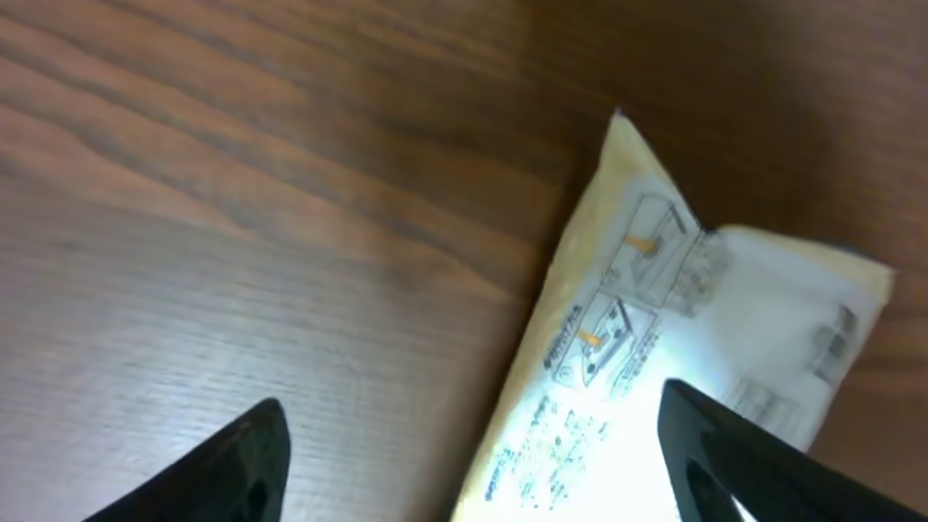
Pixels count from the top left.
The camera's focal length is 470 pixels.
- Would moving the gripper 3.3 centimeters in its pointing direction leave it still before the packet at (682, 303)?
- yes
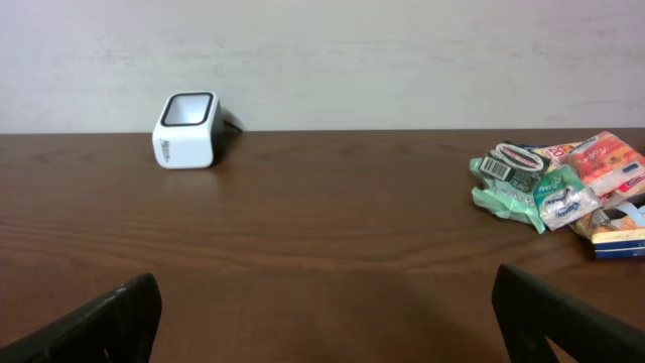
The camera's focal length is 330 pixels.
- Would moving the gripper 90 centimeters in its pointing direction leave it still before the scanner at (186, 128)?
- no
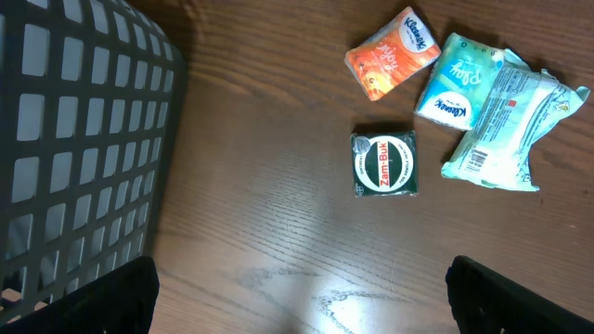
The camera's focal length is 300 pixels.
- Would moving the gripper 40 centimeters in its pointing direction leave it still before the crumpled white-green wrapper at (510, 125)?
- no
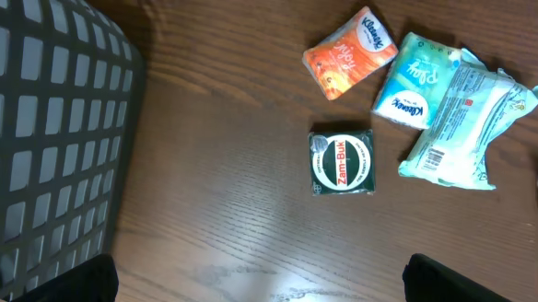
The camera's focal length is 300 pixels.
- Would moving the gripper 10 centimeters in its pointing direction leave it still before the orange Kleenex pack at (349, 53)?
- yes
